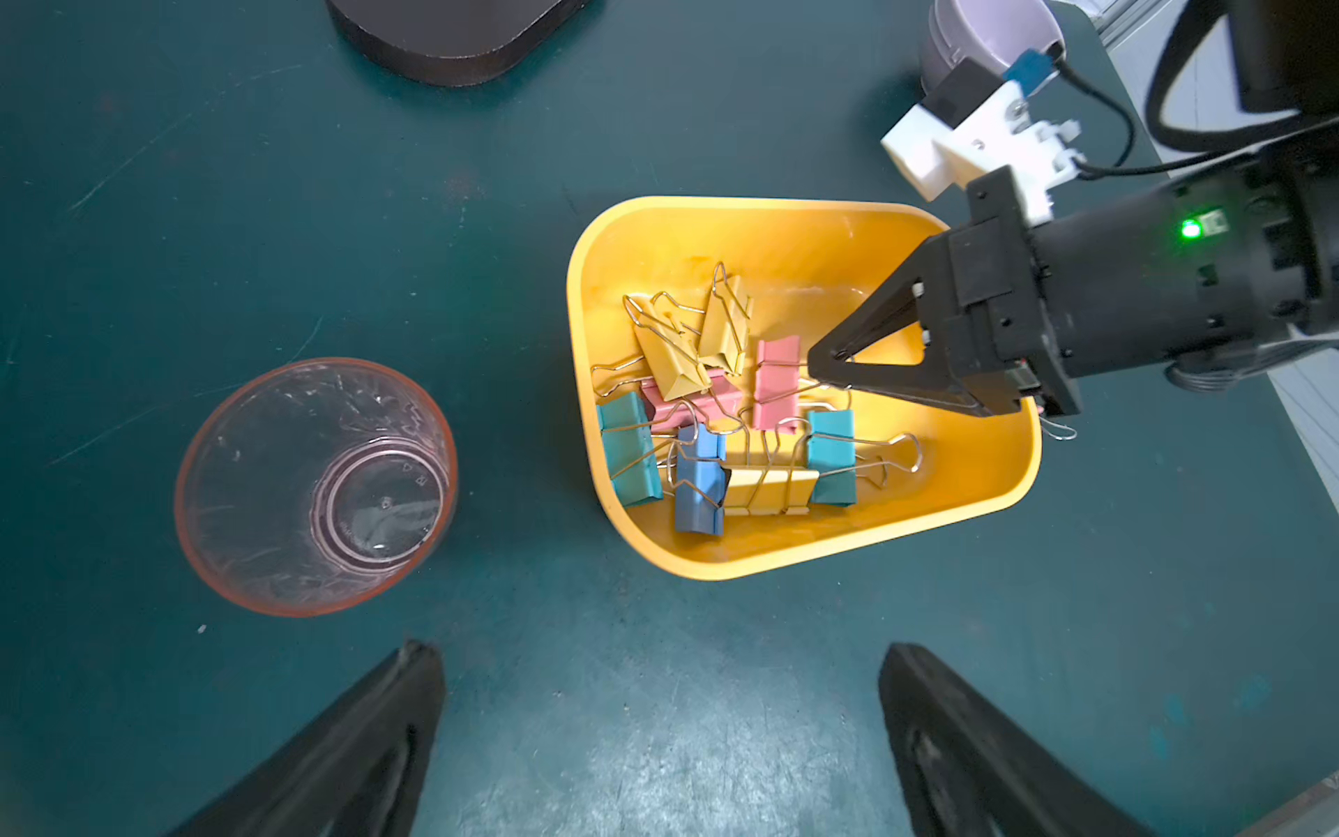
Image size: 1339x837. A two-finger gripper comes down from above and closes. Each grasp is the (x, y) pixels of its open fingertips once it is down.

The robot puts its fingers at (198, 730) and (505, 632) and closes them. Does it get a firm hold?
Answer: No

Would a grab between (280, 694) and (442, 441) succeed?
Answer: No

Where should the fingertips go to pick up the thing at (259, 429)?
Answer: [[317, 631], [443, 395]]

